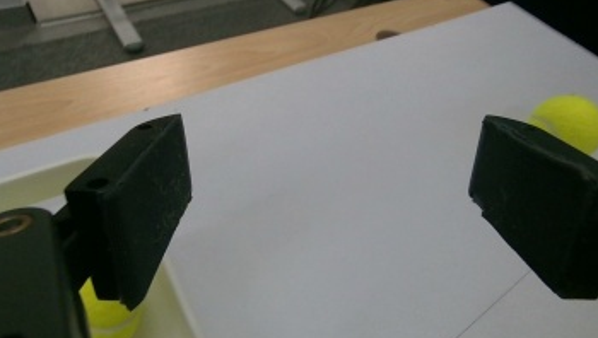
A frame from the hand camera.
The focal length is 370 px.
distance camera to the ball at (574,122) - 33.1 cm
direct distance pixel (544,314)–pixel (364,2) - 167.5 cm
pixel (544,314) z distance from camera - 26.8 cm
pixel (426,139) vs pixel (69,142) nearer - pixel (69,142)
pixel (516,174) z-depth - 8.4 cm
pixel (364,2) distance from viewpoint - 169.1 cm
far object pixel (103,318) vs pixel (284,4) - pixel (284,4)
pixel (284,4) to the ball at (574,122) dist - 176.9 cm
